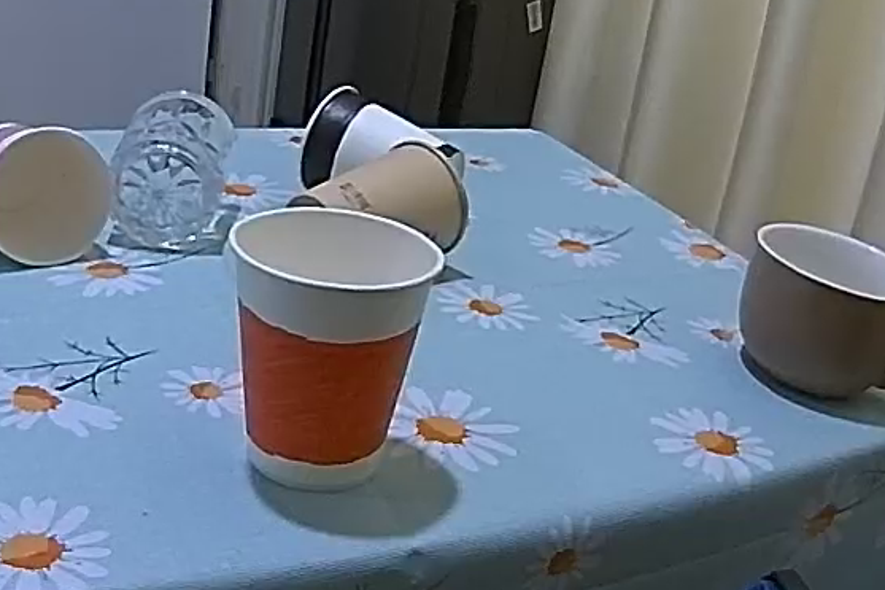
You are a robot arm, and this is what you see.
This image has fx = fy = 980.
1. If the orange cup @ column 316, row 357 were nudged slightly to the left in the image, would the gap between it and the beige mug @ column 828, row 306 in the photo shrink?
No
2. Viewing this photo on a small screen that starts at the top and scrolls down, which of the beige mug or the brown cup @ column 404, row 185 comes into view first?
The brown cup
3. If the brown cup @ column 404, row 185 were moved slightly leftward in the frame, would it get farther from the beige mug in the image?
Yes
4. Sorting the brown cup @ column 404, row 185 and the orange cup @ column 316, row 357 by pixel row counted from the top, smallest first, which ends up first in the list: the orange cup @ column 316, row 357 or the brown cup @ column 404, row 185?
The brown cup
